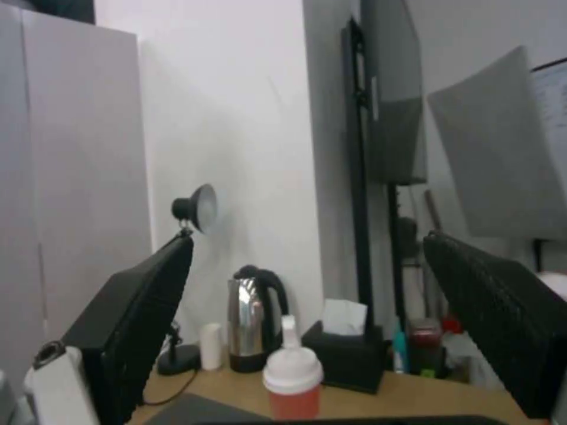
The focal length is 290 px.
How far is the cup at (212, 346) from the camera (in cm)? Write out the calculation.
Actual span ~ 6.8 cm
Edges: (199, 346), (221, 346)
Apparent span = 221 - 199 = 22 px
Depth = focal length * actual span / apparent span = 290 * 6.8 / 22 = 89.6 cm
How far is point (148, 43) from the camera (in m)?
1.273
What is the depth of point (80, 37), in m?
1.178
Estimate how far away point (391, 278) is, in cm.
140.4
